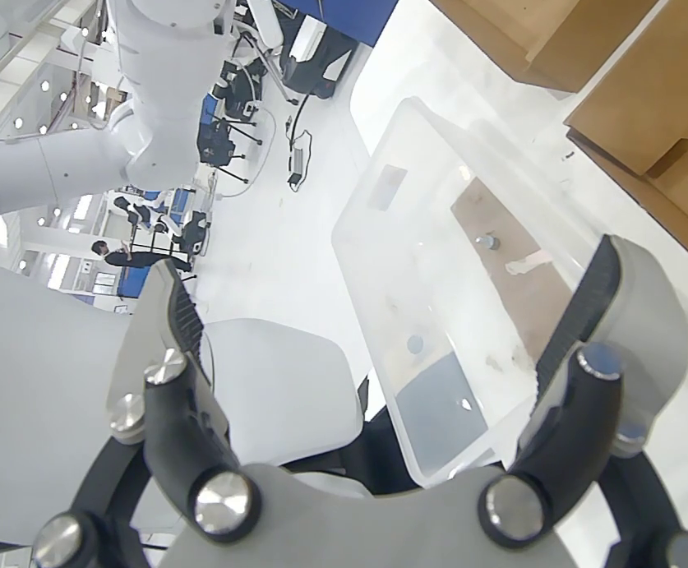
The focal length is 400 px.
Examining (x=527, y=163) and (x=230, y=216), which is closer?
(x=527, y=163)

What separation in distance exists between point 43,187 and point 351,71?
244.6 centimetres

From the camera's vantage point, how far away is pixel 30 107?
15.637 ft

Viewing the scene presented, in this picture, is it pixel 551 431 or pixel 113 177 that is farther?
pixel 113 177

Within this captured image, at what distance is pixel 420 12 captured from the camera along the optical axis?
543 mm

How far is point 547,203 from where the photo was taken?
33.1cm

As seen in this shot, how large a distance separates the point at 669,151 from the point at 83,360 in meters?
0.514

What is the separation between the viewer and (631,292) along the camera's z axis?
7.5cm

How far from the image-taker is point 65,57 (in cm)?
474.4

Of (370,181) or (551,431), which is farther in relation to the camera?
(370,181)

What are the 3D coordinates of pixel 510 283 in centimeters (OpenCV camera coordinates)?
(15.6, -0.1, 35.7)

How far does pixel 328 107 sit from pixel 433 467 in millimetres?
2721

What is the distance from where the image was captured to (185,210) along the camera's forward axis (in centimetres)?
474.7

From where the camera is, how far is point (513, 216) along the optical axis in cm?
35.8

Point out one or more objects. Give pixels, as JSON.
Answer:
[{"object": "clear plastic tray", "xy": [384, 184]}]

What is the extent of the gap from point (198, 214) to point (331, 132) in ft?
8.872

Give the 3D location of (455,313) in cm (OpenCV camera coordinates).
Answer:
(12.0, 3.1, 41.0)

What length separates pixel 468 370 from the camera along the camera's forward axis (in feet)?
1.275
